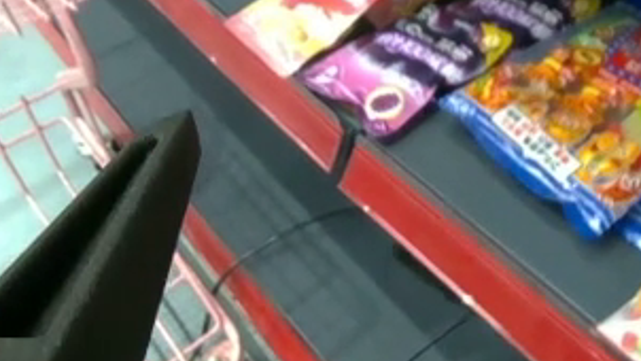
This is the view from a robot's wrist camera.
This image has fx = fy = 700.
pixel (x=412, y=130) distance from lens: 0.524 m.
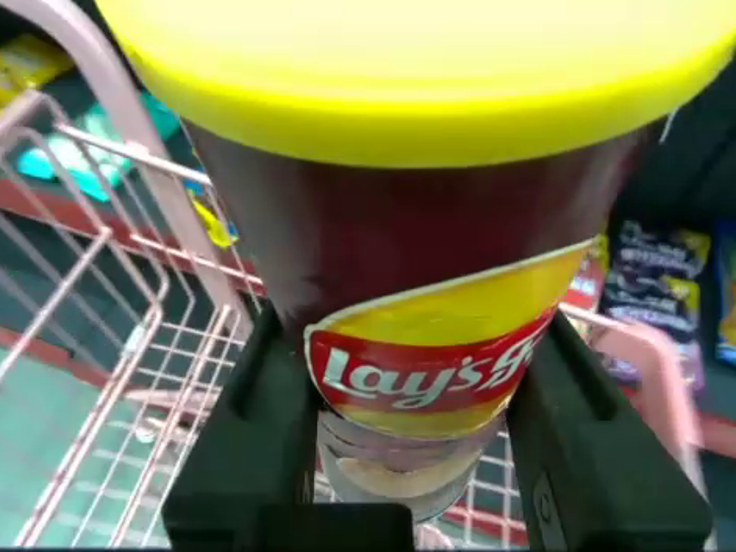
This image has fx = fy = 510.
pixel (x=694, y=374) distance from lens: 0.532 m.
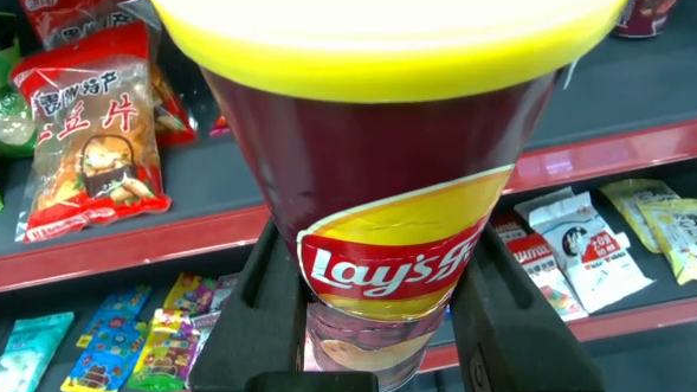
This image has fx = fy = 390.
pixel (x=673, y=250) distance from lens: 0.710 m.
